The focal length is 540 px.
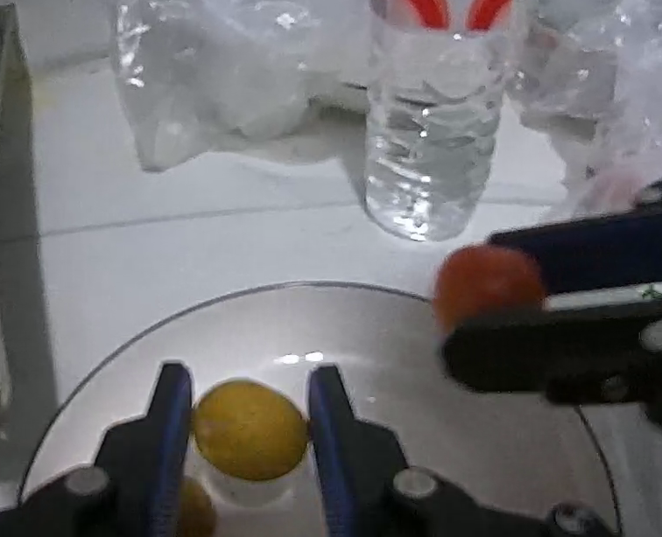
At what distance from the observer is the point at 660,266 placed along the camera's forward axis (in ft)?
0.365

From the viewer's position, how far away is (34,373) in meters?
0.195

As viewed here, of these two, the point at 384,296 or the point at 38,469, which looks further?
the point at 384,296

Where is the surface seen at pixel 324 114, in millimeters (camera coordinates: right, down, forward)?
(-3, -106, 360)

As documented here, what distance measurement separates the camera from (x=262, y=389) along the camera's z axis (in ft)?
0.386

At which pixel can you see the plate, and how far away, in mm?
(483, 456), 172 mm

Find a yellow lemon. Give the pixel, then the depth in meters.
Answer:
(250, 429), 0.110 meters

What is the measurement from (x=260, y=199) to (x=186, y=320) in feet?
0.402

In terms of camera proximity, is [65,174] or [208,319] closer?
[208,319]

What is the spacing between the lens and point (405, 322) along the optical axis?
192 mm

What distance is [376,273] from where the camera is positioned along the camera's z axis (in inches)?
9.92

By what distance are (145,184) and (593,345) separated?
0.874ft

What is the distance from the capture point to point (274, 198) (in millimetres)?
292

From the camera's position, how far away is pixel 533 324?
97mm

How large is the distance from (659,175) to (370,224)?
160 mm

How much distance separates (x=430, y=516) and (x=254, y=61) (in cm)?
24.7

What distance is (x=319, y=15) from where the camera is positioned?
241mm

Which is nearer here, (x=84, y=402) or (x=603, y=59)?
(x=84, y=402)

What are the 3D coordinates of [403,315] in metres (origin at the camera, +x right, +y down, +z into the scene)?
(0.026, 0.017, 0.192)
